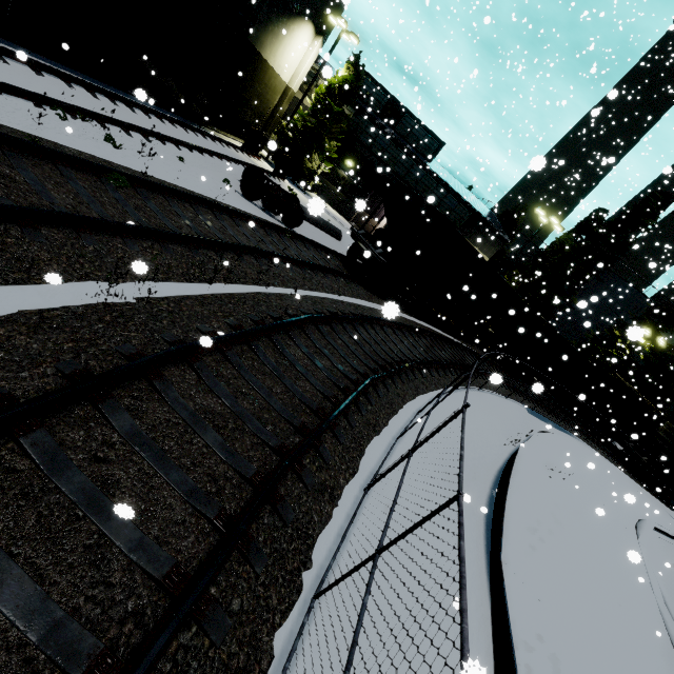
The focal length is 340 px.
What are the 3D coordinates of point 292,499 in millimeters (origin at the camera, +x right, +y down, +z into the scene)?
(-557, 2024, 4191)

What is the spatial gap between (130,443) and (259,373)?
2.43 metres

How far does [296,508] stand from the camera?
4160mm

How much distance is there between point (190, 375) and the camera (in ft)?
15.1

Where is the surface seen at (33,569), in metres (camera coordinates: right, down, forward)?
(-2.11, 1.61, 2.34)

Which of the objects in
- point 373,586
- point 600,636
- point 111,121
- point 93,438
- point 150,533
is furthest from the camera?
point 111,121

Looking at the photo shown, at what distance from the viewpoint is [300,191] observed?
26000mm

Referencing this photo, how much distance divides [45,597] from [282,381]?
152 inches

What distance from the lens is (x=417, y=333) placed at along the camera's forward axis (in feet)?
49.0

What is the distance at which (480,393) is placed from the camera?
1520cm

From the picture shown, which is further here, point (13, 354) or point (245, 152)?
point (245, 152)

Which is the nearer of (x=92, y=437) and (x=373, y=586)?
(x=92, y=437)

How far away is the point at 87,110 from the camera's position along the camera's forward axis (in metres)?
8.78

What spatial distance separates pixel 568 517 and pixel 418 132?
31.7 metres

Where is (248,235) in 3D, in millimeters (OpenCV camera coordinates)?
(-2717, -3103, 10289)

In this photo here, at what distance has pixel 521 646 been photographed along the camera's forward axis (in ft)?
15.7

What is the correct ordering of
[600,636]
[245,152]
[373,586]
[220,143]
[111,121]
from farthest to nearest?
[245,152]
[220,143]
[111,121]
[600,636]
[373,586]

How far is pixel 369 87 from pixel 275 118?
1008cm

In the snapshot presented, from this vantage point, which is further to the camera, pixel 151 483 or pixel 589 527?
pixel 589 527

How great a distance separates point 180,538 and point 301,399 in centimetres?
295

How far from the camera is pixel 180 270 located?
6.53 metres

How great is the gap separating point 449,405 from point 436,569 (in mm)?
6496

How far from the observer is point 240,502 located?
3.69 m
